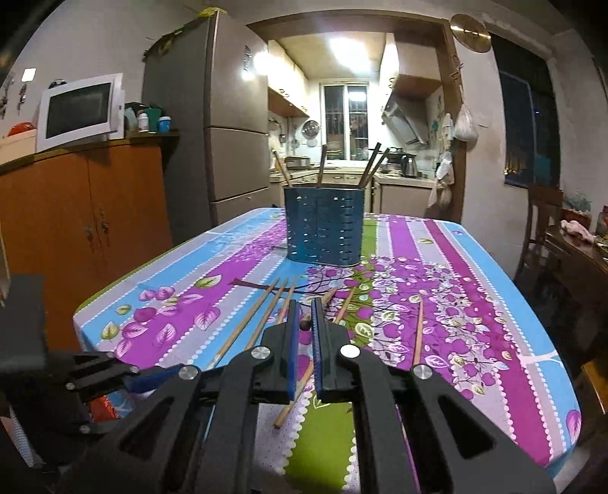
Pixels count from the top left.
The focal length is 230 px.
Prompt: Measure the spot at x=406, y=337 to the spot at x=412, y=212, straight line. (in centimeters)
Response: About 167.5 centimeters

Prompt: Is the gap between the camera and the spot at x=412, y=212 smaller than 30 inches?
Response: No

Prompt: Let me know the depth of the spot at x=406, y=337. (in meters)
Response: About 0.248 meters

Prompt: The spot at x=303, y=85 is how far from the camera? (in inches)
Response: About 108.6 inches

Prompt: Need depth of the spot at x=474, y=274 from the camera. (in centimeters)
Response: About 36.7 centimeters

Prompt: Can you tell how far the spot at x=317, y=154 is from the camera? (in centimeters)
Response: About 347.6 centimeters

